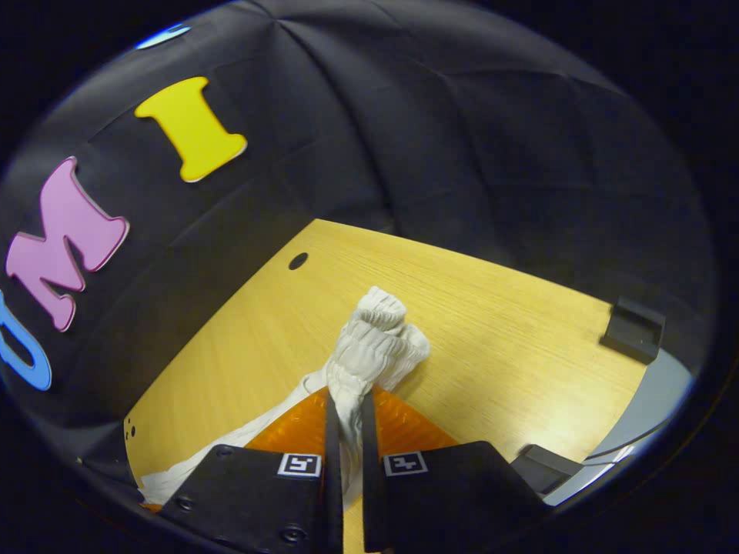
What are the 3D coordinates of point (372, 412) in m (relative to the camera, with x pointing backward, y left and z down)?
(-0.099, -0.003, 0.071)

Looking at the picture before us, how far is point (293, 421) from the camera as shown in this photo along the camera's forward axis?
0.087 meters

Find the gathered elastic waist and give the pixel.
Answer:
[377, 338]

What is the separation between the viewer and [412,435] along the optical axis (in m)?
0.077

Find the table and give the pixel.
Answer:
[508, 330]

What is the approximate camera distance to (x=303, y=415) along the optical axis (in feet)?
0.306

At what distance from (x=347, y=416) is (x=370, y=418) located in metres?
0.016

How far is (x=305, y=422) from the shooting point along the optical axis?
0.288ft

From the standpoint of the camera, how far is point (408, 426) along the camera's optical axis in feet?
0.278

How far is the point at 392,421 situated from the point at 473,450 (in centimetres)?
4.3

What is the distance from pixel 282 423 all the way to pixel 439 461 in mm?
67

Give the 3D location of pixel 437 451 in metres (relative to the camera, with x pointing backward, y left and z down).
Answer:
(-0.059, -0.024, 0.064)

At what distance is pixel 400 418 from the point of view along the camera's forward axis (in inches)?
3.64

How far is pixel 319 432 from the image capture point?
80mm

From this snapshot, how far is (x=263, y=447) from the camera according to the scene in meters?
0.063
